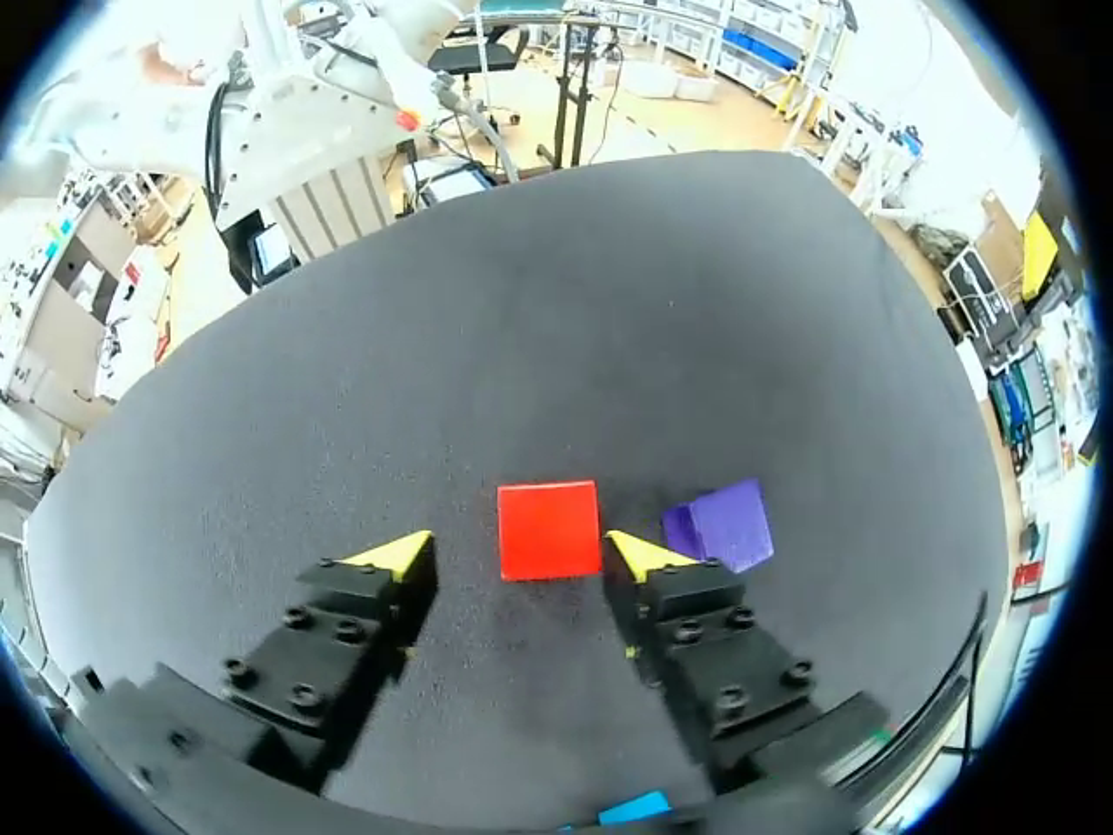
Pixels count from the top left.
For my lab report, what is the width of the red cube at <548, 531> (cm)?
To fit around the red cube at <548, 531>, the fingers should spread 3.1 cm.
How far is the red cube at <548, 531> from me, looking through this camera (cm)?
The estimated depth of the red cube at <548, 531> from the camera is 10.6 cm.
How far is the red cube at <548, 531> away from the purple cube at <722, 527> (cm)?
The actual distance between the red cube at <548, 531> and the purple cube at <722, 527> is close to 5.9 cm.
